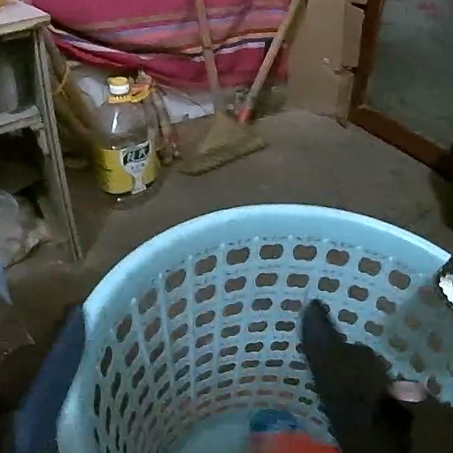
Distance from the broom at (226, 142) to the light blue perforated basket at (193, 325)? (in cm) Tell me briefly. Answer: About 108.7 centimeters, straight-line.
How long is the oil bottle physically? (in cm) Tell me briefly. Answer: It's about 31.3 centimeters long.
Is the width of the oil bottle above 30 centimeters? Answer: Nope
